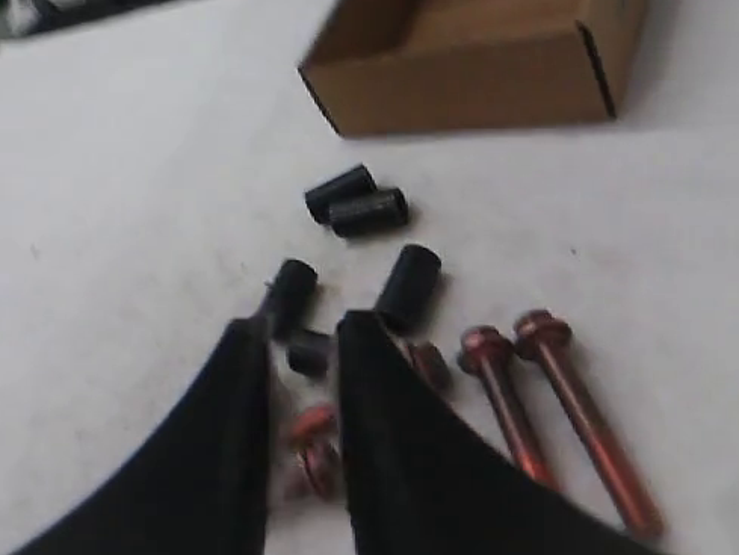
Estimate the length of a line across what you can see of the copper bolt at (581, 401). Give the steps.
Actual size: about 7.7 cm
Edge pixels: (526, 313), (663, 531)
Apparent size = sqrt((663 - 526)^2 + (531 - 313)^2) = 257 px
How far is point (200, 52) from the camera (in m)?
0.59
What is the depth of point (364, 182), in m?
0.35
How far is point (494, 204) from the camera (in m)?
0.32
